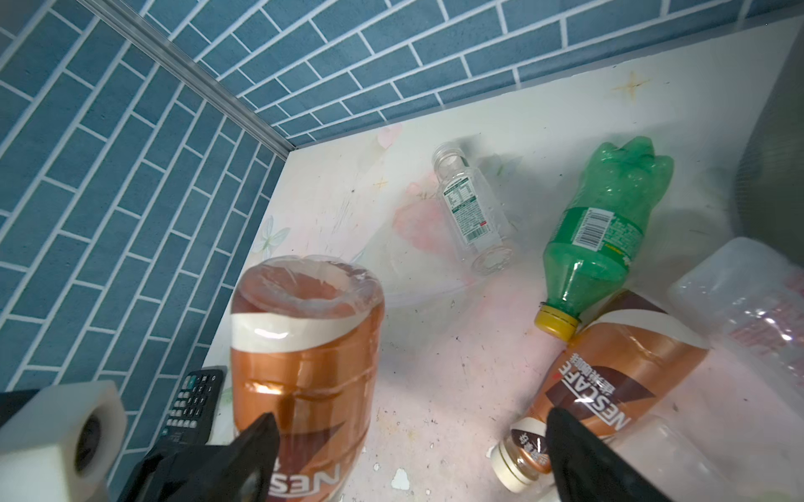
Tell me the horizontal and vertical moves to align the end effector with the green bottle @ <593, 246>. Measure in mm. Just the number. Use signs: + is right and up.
(141, 2)

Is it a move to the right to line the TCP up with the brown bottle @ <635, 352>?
yes

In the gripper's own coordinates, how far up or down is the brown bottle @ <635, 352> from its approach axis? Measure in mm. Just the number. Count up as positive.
-39

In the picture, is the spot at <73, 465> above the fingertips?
no

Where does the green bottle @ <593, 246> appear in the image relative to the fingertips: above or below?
above

